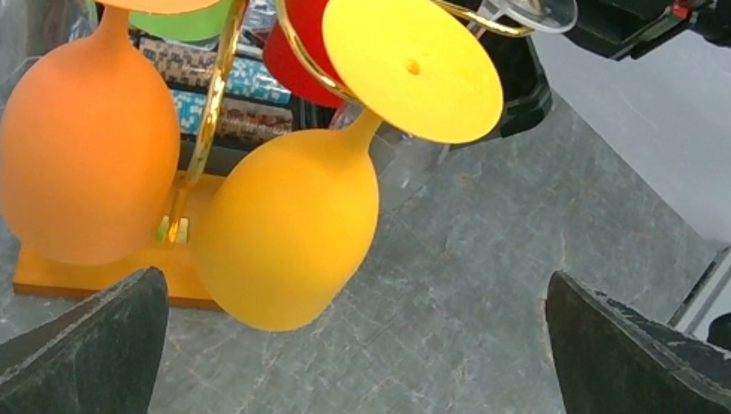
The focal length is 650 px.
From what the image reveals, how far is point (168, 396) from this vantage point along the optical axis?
46.9cm

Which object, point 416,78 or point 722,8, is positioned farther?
point 722,8

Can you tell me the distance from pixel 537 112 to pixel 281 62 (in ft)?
0.743

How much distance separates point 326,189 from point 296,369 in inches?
10.85

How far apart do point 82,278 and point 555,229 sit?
0.493 m

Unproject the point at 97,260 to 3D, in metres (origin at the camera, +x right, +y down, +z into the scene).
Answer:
(-0.131, 0.026, 0.316)

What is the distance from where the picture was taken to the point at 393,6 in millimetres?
247

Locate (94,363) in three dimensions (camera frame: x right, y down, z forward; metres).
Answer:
(-0.045, 0.026, 0.107)

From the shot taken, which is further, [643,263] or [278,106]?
[643,263]

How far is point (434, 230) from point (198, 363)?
0.273m

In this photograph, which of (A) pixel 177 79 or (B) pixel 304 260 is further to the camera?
(A) pixel 177 79

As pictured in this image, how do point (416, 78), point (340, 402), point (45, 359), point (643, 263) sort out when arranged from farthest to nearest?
point (643, 263) > point (340, 402) > point (416, 78) > point (45, 359)

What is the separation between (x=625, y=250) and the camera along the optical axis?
0.753m

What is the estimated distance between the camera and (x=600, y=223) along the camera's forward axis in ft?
2.505

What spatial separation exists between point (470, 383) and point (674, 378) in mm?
507

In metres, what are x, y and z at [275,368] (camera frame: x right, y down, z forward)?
(-0.071, 0.128, 0.512)

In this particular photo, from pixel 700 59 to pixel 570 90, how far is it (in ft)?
0.569

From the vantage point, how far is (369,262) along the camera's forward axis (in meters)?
0.604

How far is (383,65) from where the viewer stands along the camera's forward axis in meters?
0.229

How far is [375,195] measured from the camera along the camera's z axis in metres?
0.305

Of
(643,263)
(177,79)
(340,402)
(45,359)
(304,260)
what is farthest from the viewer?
(643,263)

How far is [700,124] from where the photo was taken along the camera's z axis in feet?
2.643

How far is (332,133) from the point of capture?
0.283 metres
